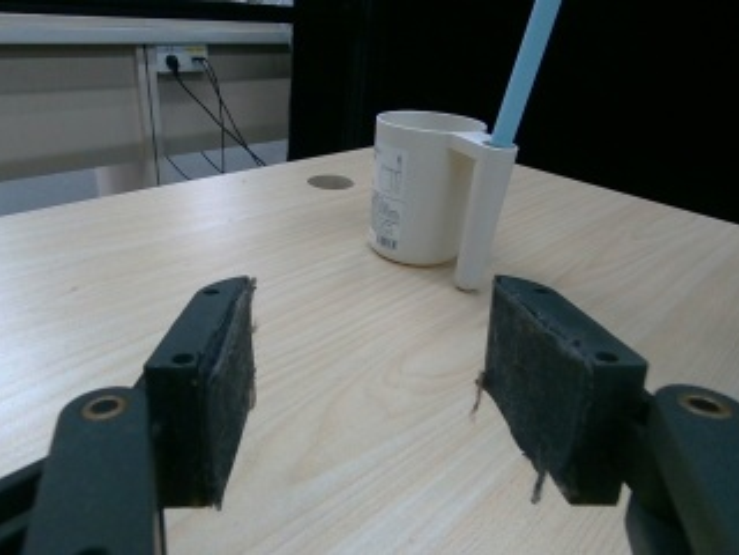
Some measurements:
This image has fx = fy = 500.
1. Verify: width of the mug > 0.2 m? Reply YES or NO.
NO
2. how far away is the handle located at (493, 158) from the mug located at (442, 172)
Use meters. Leave out the unit.
0.041
